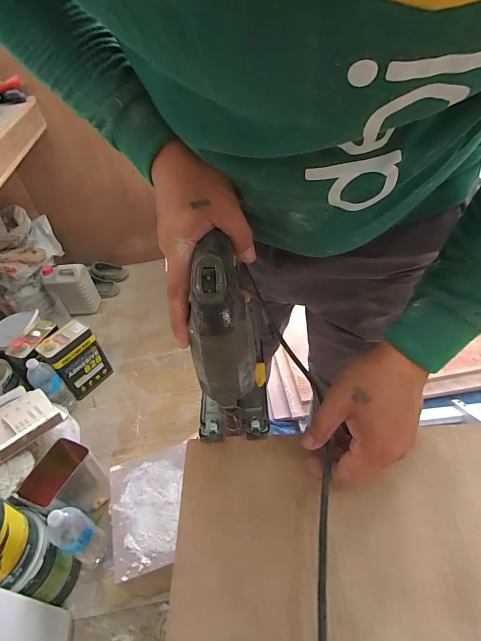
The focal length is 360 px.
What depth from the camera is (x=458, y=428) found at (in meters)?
0.376

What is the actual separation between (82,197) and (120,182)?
0.639 ft

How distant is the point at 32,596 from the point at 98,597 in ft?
0.512

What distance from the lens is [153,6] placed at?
0.573 ft

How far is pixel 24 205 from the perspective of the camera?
163.8 cm

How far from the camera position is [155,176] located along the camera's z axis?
1.037 feet

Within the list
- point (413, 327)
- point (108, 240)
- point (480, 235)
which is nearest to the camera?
point (480, 235)

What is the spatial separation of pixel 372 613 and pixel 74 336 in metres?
1.176

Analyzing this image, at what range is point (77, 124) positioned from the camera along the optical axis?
5.075ft

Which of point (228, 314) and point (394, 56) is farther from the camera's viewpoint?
point (228, 314)

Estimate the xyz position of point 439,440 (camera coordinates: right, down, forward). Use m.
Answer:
(0.207, 0.124, 0.370)

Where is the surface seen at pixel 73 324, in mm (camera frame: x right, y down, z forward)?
(-588, 15, 1255)

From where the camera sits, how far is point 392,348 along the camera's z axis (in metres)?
0.317

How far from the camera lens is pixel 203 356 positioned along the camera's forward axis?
0.302 meters

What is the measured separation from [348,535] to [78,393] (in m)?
1.200

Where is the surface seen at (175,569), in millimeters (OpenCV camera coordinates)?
(-55, 212, 304)

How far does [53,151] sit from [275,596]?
5.963ft

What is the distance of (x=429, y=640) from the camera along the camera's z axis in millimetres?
256

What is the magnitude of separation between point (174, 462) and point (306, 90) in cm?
85.0

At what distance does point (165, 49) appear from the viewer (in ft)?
0.650

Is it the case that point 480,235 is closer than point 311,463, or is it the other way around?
point 480,235

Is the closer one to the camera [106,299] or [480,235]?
[480,235]

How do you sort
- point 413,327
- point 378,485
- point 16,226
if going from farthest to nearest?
1. point 16,226
2. point 378,485
3. point 413,327
